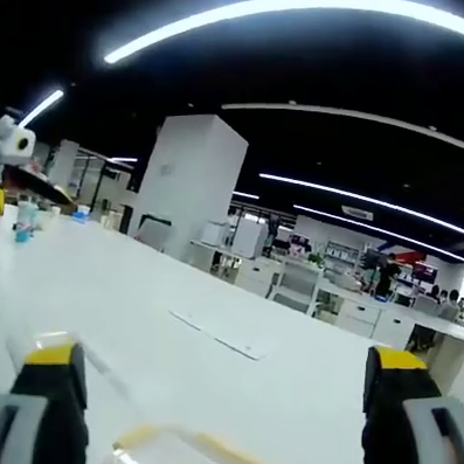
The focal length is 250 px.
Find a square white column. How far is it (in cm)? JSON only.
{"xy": [191, 181], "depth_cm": 330.7}
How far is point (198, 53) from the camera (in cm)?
210.8
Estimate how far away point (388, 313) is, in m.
1.866
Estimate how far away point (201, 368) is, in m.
0.447
